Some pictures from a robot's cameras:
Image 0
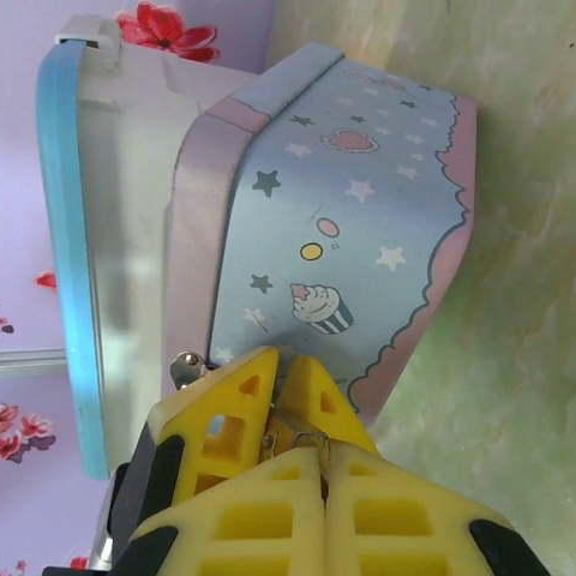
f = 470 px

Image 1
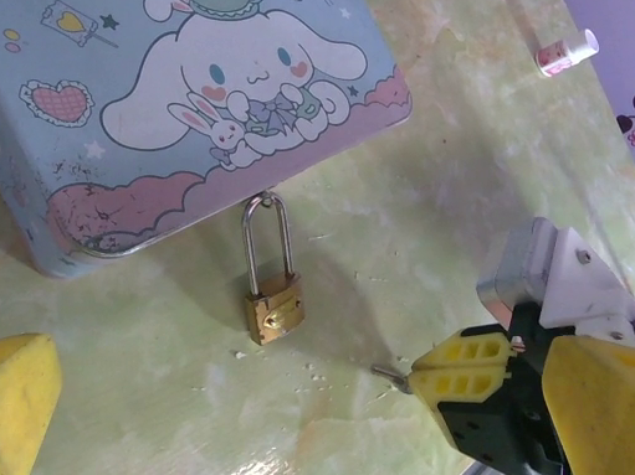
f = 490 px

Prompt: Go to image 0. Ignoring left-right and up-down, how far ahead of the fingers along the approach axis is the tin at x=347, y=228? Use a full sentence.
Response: Along the gripper's pointing direction, the tin at x=347, y=228 lies ahead of the fingertips by 1.7 inches.

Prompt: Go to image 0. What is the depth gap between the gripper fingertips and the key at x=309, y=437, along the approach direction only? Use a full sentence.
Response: Along the gripper's pointing direction, the key at x=309, y=437 lies ahead of the fingertips by 0.5 inches.

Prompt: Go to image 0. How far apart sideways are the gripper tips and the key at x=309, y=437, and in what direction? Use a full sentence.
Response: To be in line with the key at x=309, y=437, the fingertips should slide 0.1 inches left.

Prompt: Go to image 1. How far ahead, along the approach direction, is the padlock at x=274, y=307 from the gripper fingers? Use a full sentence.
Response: Along the tool axis, the padlock at x=274, y=307 sits beyond the tool tip by 4.0 inches.

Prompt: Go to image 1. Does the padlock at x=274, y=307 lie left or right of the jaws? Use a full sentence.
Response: To grasp the padlock at x=274, y=307, the jaws have to slide left.

